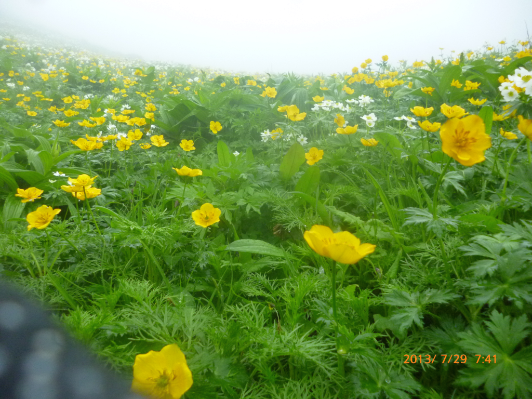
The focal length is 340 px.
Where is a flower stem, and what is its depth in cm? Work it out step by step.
Pixel: (336, 319)
Edges: (333, 261), (341, 375)
Apparent span = sqrt((341 - 333)^2 + (375 - 261)^2) = 114 px
Actual span ≈ 6.8 cm
Distance = focal length * actual span / apparent span = 340 * 6.8 / 114 = 20.3 cm
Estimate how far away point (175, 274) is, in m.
0.314
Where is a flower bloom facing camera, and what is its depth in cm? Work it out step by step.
Pixel: (336, 244)
Edges: (303, 235), (369, 254)
Apparent span = sqrt((369 - 303)^2 + (254 - 235)^2) = 69 px
Actual span ≈ 3.7 cm
Distance = focal length * actual span / apparent span = 340 * 3.7 / 69 = 18.2 cm
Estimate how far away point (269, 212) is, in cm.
42.2
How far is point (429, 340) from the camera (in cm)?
23.6
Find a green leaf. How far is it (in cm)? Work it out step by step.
Pixel: (256, 247)
Edges: (227, 245), (284, 251)
Apparent span = sqrt((284 - 227)^2 + (251 - 245)^2) = 57 px
Actual span ≈ 5.6 cm
Distance = focal length * actual span / apparent span = 340 * 5.6 / 57 = 33.4 cm
